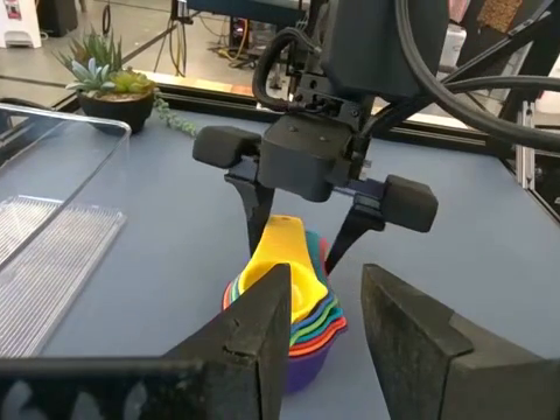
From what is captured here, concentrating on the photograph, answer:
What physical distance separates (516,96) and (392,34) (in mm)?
558

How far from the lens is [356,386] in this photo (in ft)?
0.940

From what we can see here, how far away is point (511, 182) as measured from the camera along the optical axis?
0.596 metres

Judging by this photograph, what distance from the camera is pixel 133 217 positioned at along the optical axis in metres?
0.409

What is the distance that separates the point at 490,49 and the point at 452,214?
0.303 meters

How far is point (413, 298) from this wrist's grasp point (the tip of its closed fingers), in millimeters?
32

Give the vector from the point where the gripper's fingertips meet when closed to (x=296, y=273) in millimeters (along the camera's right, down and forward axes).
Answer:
(-2, 24, 154)

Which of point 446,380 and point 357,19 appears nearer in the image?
point 446,380

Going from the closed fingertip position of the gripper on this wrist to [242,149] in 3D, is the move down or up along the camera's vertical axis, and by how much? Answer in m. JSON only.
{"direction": "up", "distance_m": 0.067}

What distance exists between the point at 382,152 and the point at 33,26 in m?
3.892

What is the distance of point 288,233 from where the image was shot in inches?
11.90

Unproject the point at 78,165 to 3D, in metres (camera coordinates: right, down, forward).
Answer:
(-0.249, -0.056, 0.475)

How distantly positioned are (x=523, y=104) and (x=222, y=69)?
3056mm

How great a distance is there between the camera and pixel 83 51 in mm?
511

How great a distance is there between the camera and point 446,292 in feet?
1.235

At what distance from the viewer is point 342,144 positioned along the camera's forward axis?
0.233 metres

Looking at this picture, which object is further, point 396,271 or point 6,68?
point 6,68

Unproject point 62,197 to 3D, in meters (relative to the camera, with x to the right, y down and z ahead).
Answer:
(-0.238, -0.013, 0.420)

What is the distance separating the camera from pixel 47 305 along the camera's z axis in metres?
0.308

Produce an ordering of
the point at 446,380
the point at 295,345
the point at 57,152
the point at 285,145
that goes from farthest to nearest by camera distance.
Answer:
the point at 57,152, the point at 295,345, the point at 285,145, the point at 446,380

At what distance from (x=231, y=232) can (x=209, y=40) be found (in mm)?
4070

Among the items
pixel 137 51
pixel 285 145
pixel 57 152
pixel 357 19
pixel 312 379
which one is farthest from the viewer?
pixel 137 51

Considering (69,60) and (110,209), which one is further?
(69,60)

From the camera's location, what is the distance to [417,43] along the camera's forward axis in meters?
0.190

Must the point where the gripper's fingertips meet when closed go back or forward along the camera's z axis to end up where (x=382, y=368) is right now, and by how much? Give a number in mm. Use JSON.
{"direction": "back", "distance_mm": 23}

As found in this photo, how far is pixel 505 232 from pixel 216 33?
4.078m

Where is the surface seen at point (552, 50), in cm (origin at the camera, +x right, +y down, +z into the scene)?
(42.8, -25.0, 57.5)
